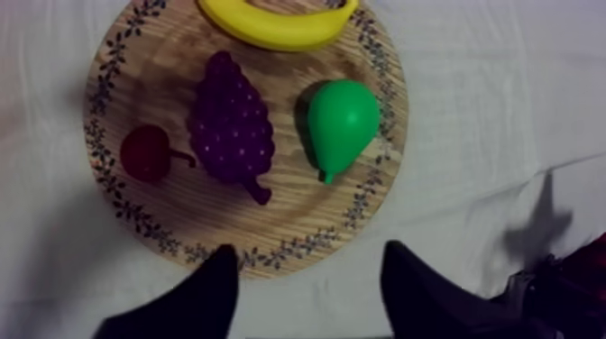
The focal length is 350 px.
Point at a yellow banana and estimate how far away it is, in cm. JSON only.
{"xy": [279, 23], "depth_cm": 28.7}
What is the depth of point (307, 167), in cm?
34.8
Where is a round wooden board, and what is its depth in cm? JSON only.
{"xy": [279, 207], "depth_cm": 34.7}
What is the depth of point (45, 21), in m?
0.268
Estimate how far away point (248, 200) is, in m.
0.341
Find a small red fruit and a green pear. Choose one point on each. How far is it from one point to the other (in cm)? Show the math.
Small red fruit: at (144, 153), depth ≈ 27.2 cm
Green pear: at (343, 117), depth ≈ 28.7 cm
Difference across the image ≈ 16.9 cm
Depth difference = 28.7 - 27.2 = 1.5 cm
Distance = √(difference across the image² + depth difference²) = √(16.9² + 1.5²) = 17.0 cm
